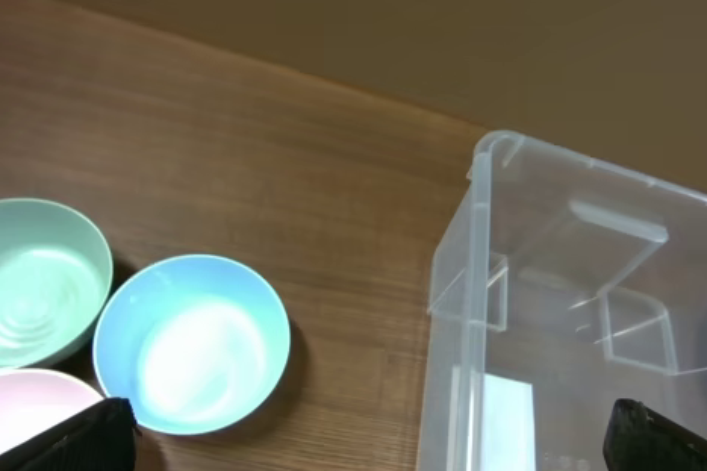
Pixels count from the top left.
<question>I need to know whether the green bowl @ 0,279 is less than 20cm from the hand's fingertips. Answer yes or no.</question>
<answer>No</answer>
<question>Camera view: the container @ 622,288 left or right of the gripper? Tell me briefly.</question>
<answer>Going by the photo, right.</answer>
<question>what's the side-to-side gap from the fingers to the light blue bowl @ 193,341
No need to be exact. Tell me briefly.</question>
<answer>Should be 13cm left.</answer>
<question>How far must you still advance to be level with the light blue bowl @ 193,341? No need to be exact. Tell me briefly.</question>
<answer>22cm in the pointing direction.</answer>
<question>Along the gripper's pointing direction, would the container @ 622,288 lie beyond a 20cm advance? Answer yes or no.</question>
<answer>Yes</answer>
